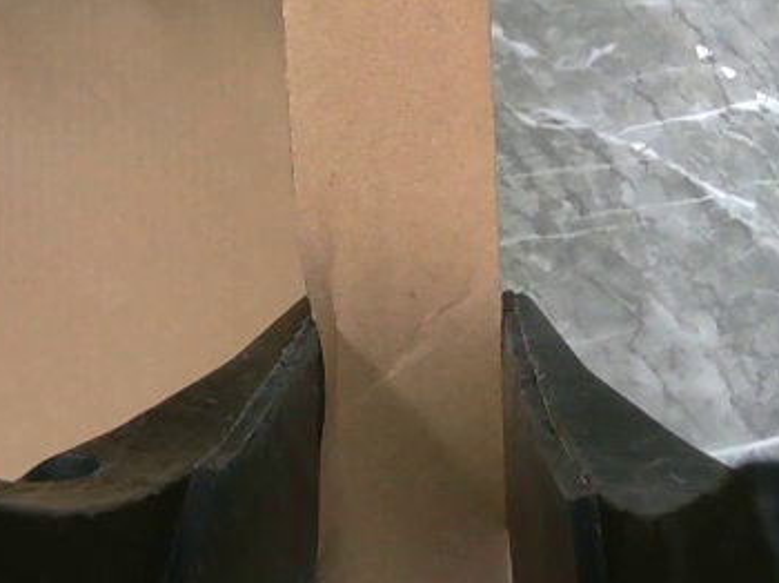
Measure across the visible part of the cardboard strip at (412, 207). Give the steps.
Real size ≈ 2.8 cm
Opposite edges: (298, 213), (494, 204)
Size in pixels = sqrt((494 - 298)^2 + (213 - 204)^2) = 196 px
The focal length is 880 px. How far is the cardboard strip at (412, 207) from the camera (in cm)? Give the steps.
Distance = focal length * real size / size in pixels = 880 * 2.8 / 196 = 12.6 cm
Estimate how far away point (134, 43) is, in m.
0.24
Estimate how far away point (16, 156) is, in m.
0.24
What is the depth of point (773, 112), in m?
0.27
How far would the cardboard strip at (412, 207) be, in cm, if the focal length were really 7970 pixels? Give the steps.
Distance = focal length * real size / size in pixels = 7970 * 2.8 / 196 = 113.9 cm
